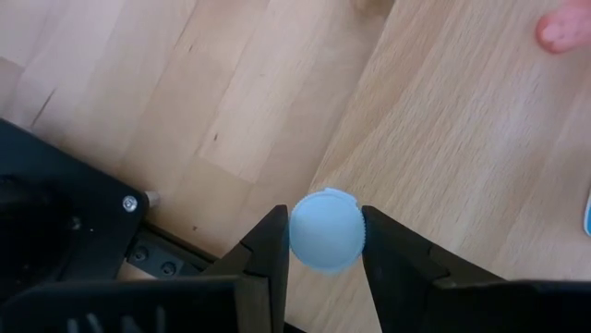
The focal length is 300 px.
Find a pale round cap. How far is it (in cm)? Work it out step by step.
Position in the image: (326, 231)
Edge pixels: (327, 188), (327, 273)
Apparent size = 273 - 188 = 85 px
Real size ≈ 2.9 cm
Depth = focal length * real size / apparent size = 300 * 2.9 / 85 = 10.2 cm
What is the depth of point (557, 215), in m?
0.158
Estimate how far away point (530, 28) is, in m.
0.157
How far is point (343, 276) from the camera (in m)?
0.163
